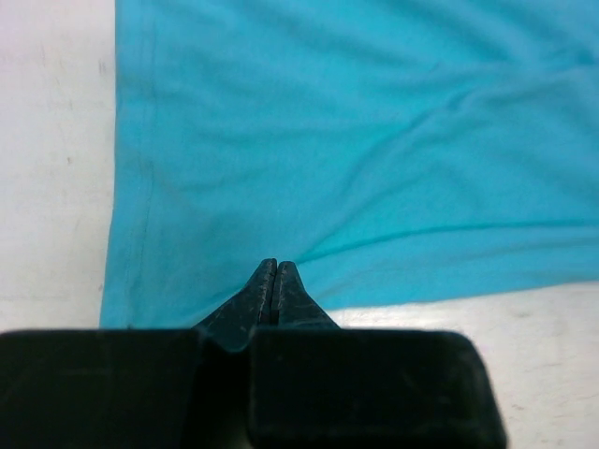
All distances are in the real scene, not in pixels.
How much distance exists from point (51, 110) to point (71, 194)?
4.5cm

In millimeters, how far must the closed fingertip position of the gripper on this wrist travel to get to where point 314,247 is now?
53

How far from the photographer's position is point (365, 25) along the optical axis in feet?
0.650

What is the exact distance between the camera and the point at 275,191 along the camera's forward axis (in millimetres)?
198

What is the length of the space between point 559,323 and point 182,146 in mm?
233

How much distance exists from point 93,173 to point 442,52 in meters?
0.200

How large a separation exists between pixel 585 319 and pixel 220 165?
0.224m

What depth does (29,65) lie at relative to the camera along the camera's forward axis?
19.1 centimetres

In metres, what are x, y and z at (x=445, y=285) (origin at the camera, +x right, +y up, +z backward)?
(0.085, -0.032, -0.203)

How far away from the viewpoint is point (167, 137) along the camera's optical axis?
194 millimetres

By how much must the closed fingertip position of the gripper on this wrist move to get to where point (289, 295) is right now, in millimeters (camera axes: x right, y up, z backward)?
(5, -2, 45)

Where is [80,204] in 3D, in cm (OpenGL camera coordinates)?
(-11.2, 1.3, -19.4)

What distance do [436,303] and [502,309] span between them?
0.038 metres

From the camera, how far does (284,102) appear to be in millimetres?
197

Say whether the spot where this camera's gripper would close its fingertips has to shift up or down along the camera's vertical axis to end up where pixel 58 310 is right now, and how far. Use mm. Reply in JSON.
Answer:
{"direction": "down", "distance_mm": 27}

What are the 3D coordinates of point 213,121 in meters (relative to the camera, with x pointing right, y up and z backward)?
(-0.042, 0.057, -0.195)

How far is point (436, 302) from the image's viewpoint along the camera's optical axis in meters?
0.204

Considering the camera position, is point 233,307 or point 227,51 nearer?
point 233,307

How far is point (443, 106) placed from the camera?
200 millimetres

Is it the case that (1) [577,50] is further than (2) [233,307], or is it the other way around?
(1) [577,50]

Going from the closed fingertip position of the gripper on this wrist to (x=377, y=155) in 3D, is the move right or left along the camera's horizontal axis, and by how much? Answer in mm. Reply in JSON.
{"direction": "right", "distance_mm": 51}

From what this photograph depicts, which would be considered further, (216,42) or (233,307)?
(216,42)

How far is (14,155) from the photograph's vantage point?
7.55 inches

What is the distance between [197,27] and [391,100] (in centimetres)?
11.1

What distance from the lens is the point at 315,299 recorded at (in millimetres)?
200
